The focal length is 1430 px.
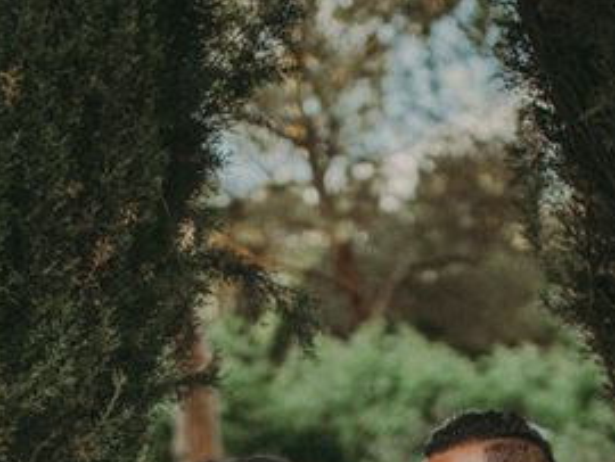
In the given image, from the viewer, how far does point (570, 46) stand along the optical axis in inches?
188

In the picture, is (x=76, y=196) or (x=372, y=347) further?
(x=372, y=347)

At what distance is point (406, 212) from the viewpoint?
2601 centimetres

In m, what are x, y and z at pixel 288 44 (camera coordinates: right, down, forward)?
(-0.07, -0.70, 5.32)

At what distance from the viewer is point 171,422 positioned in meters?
15.7

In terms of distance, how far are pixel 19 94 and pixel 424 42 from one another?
18333mm

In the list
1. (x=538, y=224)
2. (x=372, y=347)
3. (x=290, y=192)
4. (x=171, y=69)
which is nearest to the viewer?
(x=171, y=69)

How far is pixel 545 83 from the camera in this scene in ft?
16.4

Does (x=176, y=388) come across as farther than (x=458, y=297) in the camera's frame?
No

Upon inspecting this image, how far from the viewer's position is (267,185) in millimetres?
22239

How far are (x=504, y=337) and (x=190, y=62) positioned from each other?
2380 centimetres

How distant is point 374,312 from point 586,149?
68.4 ft

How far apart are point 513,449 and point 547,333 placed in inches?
973

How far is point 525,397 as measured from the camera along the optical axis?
50.5ft

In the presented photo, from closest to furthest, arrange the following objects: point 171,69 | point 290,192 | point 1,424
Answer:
point 1,424 < point 171,69 < point 290,192

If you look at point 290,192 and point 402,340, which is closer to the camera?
point 402,340

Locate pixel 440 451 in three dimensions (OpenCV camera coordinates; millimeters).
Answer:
(347, 575, 3703)

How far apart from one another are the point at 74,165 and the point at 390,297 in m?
22.9

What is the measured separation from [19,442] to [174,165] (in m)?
1.14

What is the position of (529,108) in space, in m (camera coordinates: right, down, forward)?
(0.83, -0.46, 5.32)

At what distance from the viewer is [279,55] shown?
524 cm

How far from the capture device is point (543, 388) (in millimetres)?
15880

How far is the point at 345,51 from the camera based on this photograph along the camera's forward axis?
21915 mm
